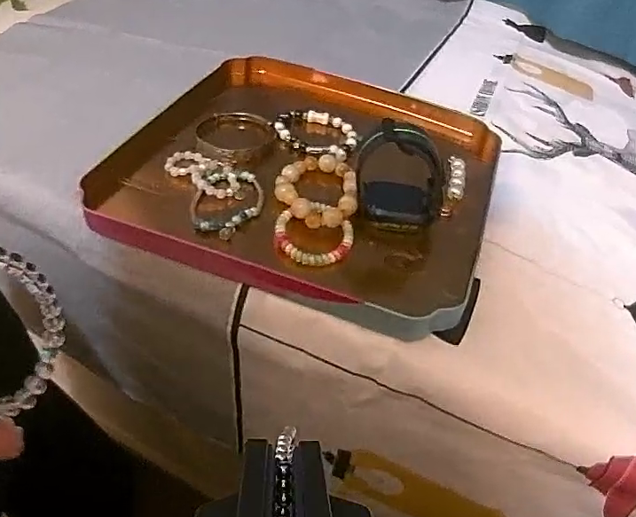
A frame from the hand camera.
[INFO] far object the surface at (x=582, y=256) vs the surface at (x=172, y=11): The surface at (x=172, y=11)
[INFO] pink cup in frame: No
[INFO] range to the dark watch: 39.5 centimeters
